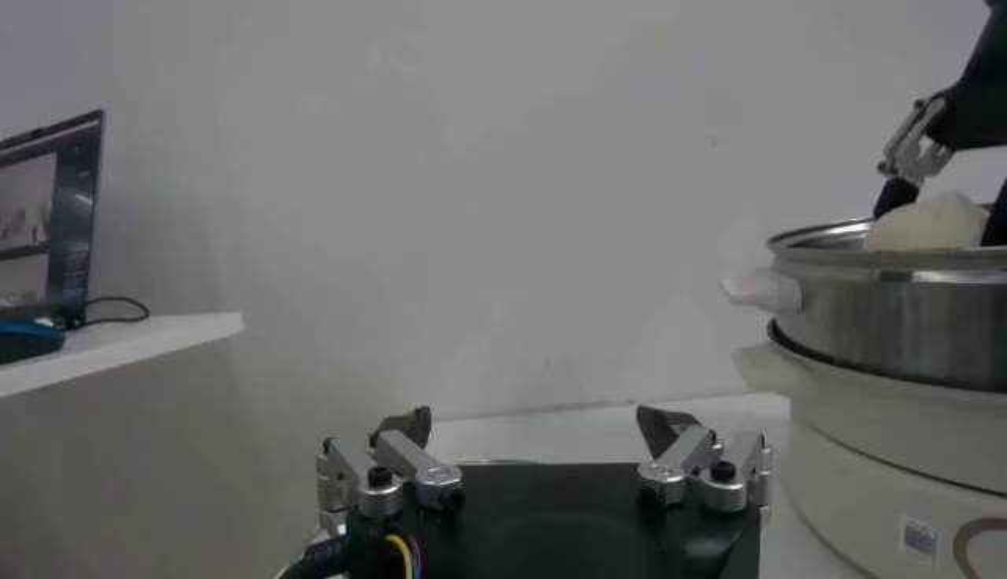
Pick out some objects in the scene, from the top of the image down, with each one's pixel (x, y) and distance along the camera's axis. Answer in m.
laptop: [49, 177]; 0.647 m
metal steamer pot: [929, 317]; 0.269 m
white electric cooker: [902, 480]; 0.295 m

